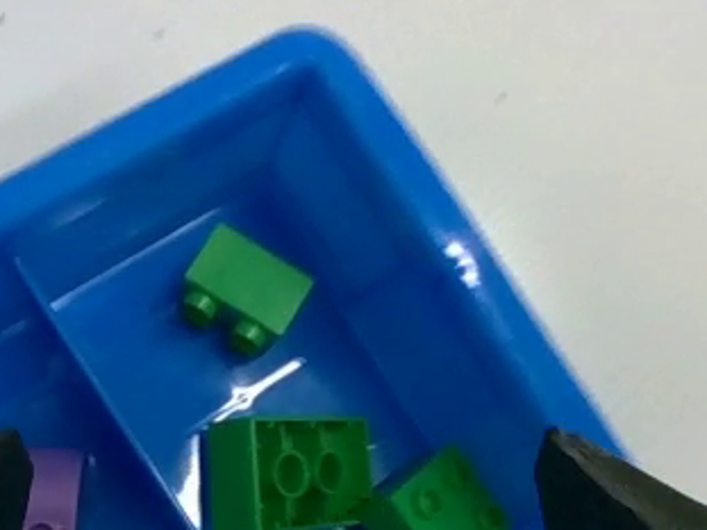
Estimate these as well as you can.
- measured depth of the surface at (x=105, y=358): 25.9 cm.
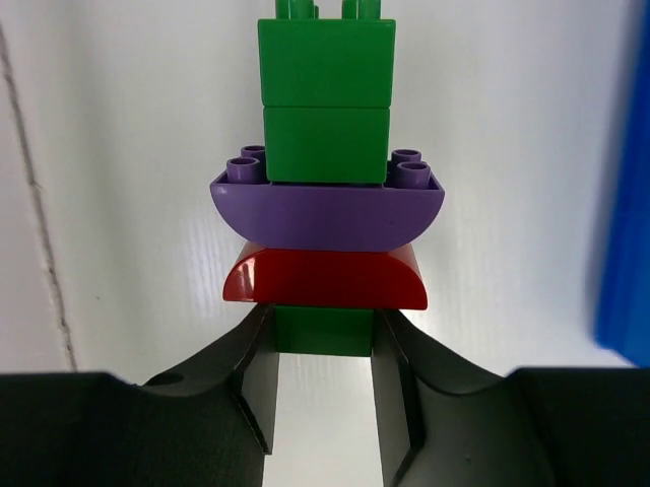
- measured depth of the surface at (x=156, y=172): 24.5 cm.
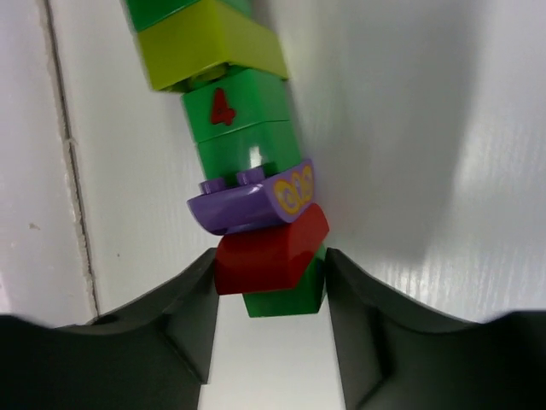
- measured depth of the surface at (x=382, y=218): 16.0 cm.
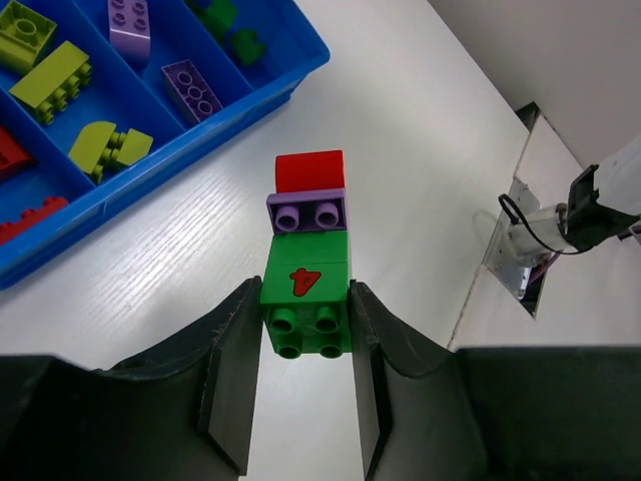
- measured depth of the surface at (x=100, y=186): 24.9 cm.
